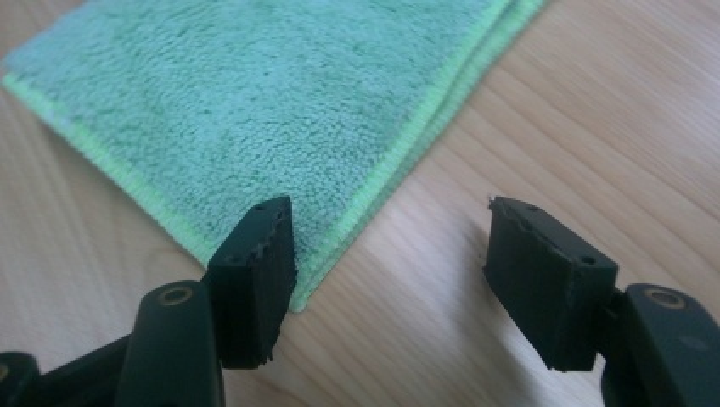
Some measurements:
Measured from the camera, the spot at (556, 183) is 11.8cm away.
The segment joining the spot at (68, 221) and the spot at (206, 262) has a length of 5.8cm.
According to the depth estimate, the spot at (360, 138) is 10.6cm from the camera.
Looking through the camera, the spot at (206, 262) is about 9.5cm away.
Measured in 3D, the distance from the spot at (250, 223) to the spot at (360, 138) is 4.3cm.
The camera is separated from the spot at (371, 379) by 9.8cm.
